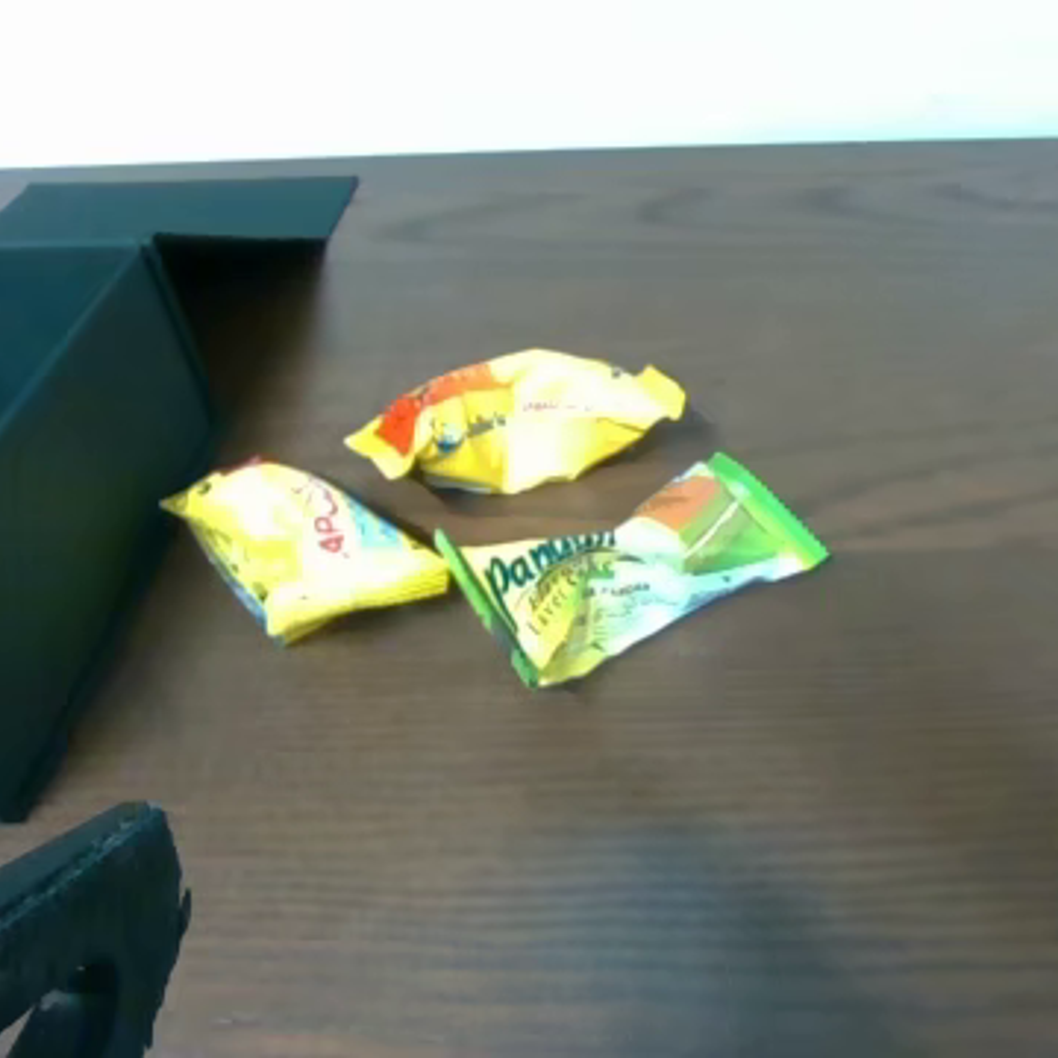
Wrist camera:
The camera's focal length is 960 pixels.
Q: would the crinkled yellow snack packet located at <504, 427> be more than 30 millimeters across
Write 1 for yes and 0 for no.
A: 1
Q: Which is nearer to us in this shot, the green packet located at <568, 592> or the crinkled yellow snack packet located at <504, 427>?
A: The green packet.
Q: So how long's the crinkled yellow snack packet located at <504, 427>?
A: 110 millimeters.
